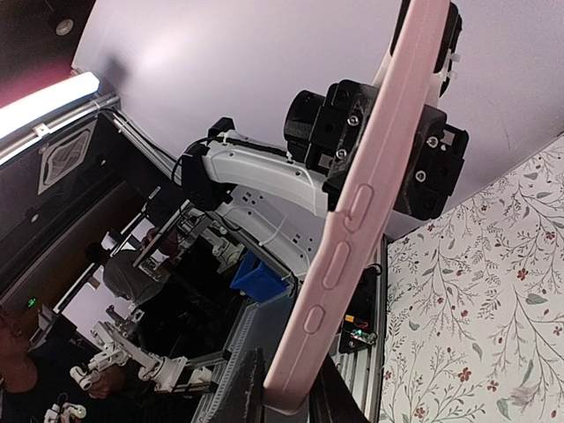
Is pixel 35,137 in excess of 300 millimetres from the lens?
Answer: yes
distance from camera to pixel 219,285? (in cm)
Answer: It's roughly 361.4 centimetres from the lens.
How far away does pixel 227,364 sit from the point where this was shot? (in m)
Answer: That's 0.784 metres.
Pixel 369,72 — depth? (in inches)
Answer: It's roughly 20.3 inches from the lens.
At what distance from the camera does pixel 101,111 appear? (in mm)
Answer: Somewhere near 643 millimetres.
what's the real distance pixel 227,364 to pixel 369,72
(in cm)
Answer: Somewhere around 82.4 centimetres.
